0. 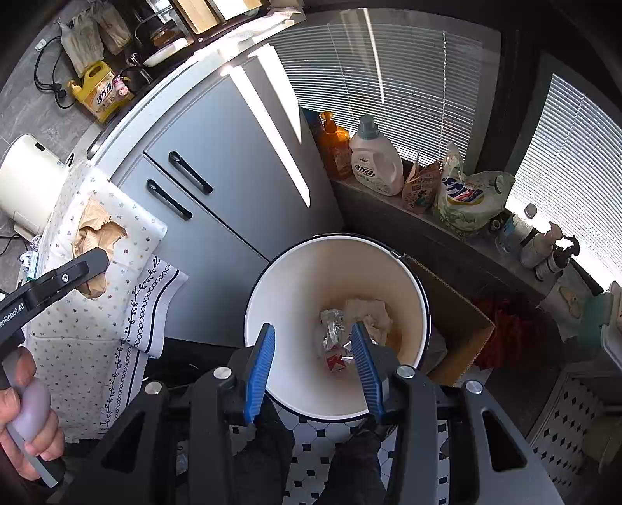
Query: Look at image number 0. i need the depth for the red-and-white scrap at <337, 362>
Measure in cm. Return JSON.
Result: {"answer_cm": 46.0}
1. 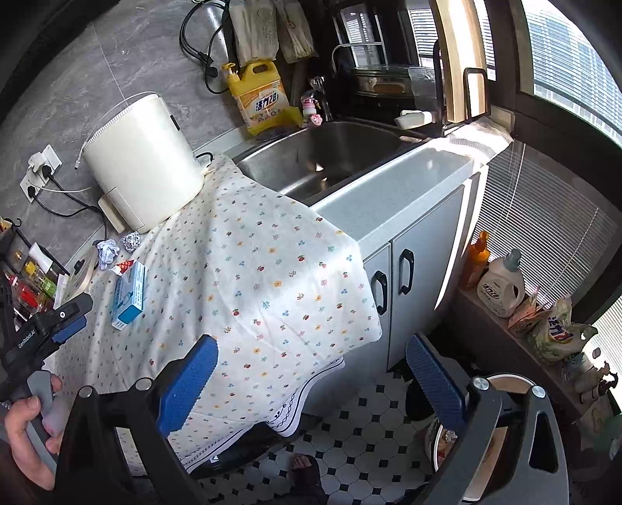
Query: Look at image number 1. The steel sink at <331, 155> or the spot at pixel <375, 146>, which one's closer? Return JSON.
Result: {"answer": "spot at pixel <375, 146>"}
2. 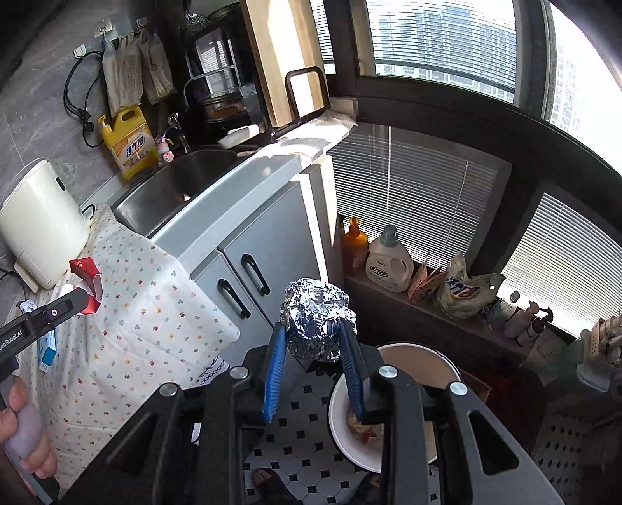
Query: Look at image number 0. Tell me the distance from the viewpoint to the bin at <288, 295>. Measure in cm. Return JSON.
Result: {"answer_cm": 37.3}
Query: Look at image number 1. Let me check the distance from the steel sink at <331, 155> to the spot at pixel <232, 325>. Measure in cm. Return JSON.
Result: {"answer_cm": 52.3}
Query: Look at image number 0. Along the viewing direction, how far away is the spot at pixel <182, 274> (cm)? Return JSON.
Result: {"answer_cm": 44.3}
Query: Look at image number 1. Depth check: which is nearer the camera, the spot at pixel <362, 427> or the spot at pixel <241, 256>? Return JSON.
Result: {"answer": "spot at pixel <241, 256>"}
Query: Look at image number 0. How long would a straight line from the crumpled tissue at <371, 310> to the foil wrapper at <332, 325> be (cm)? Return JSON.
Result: {"answer_cm": 8.1}
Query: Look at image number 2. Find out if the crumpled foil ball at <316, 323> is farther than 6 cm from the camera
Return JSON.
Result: {"answer": true}
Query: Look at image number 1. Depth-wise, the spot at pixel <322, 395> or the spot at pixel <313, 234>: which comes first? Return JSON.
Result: {"answer": "spot at pixel <313, 234>"}
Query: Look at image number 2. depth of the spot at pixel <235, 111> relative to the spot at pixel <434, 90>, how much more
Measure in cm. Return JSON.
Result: {"answer_cm": 8.1}
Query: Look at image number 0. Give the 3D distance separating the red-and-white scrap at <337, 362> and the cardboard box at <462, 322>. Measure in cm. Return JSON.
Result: {"answer_cm": 34.0}
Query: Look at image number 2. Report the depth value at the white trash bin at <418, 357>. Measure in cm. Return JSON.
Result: {"answer_cm": 38.1}
